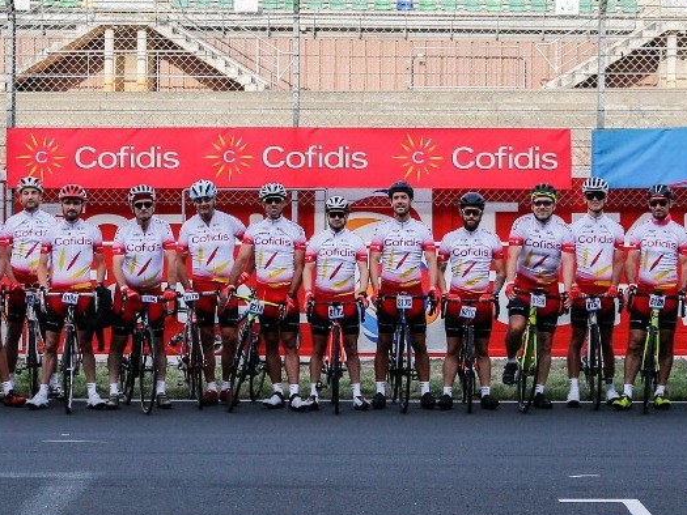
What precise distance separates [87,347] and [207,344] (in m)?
0.97

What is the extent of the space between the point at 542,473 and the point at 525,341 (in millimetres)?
3679

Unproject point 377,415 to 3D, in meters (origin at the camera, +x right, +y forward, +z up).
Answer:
(0.26, 12.19, -1.21)

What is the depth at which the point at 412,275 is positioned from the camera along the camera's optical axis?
1251cm

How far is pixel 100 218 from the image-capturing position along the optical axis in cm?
1680

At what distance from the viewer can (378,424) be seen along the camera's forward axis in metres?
11.5

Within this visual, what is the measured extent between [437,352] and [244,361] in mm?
3879

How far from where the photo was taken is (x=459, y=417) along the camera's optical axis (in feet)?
39.5

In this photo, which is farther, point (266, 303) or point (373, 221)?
point (373, 221)

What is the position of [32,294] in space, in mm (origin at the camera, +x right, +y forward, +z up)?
(-2477, 12517, -296)

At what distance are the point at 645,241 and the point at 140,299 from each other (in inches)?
160

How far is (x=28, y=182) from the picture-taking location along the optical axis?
12.5 m

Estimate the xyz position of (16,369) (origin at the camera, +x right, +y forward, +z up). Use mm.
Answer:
(-2887, 13899, -987)

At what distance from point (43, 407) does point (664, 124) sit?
986 centimetres

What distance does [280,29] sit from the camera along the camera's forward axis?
73.6 ft

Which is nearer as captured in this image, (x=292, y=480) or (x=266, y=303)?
(x=292, y=480)

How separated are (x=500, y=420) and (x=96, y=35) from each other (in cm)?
1165

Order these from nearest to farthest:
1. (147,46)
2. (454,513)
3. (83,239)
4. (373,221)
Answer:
1. (454,513)
2. (83,239)
3. (373,221)
4. (147,46)

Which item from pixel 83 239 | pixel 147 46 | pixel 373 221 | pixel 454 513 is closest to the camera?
pixel 454 513

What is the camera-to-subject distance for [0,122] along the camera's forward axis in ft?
60.3

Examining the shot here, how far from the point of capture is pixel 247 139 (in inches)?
629

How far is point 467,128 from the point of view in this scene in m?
16.3
